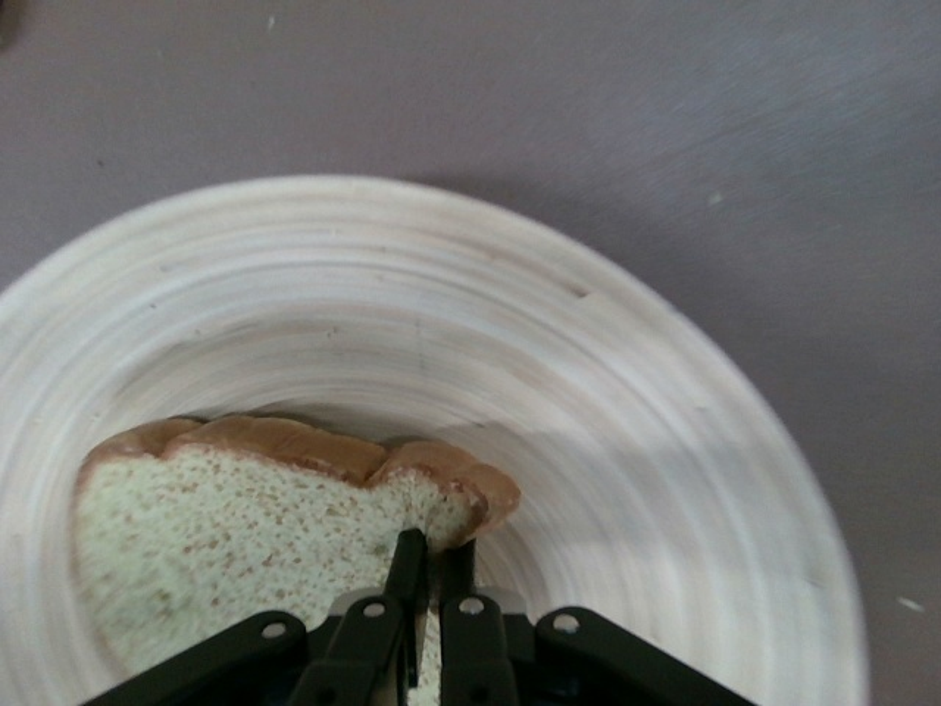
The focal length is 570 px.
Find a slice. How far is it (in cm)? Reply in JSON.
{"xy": [234, 522], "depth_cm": 16.6}
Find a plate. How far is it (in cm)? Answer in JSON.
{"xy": [618, 383], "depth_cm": 16.5}
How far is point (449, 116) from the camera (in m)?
0.168
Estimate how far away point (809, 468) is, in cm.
17.5
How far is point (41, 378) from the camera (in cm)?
16.7
